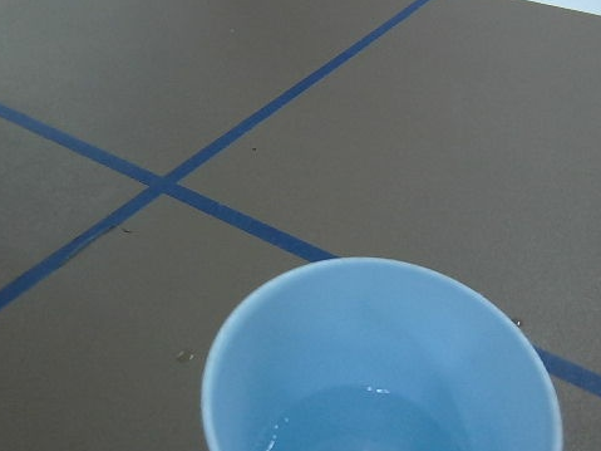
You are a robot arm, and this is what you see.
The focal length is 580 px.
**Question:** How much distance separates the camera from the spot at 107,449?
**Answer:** 203 millimetres

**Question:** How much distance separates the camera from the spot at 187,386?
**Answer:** 222 millimetres

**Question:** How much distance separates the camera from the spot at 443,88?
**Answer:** 406 millimetres

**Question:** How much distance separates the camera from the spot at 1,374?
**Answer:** 225 millimetres

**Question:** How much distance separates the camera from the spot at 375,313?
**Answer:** 163 millimetres

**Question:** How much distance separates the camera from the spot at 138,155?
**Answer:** 340 millimetres

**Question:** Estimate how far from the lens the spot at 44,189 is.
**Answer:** 315 millimetres

